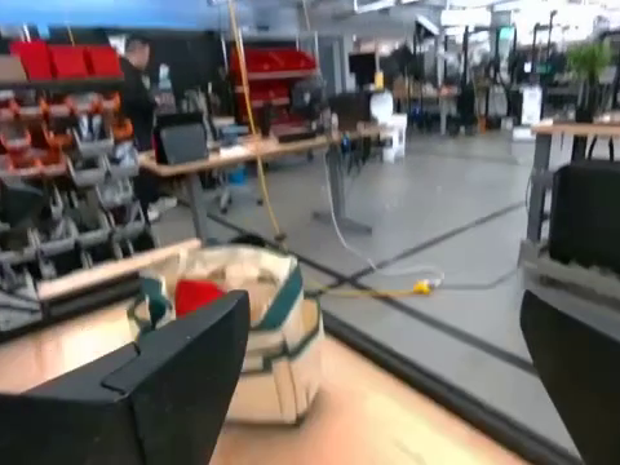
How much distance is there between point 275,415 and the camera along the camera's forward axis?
0.395 metres

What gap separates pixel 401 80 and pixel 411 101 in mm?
326

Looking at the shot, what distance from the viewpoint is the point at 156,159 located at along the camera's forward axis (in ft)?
7.607

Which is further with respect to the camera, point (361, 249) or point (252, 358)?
point (361, 249)

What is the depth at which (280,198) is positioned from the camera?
14.572 ft

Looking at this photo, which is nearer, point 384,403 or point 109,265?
point 384,403

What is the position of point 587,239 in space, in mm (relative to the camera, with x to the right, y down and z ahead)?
(1425, 36, 2032)

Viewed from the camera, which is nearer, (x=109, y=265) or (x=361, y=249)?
(x=109, y=265)

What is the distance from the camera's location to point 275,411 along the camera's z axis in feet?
1.283

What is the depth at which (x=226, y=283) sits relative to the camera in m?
0.480

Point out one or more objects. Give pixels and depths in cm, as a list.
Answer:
- bag (277, 375): 36.3 cm

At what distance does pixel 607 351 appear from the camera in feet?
0.234

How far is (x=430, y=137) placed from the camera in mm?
6114

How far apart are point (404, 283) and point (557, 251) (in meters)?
0.856

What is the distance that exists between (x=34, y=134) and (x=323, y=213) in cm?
225.5

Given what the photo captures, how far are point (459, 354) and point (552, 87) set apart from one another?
5.045 meters

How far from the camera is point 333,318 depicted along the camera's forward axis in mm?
565

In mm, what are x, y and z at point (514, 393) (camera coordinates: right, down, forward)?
(775, 609, 1514)
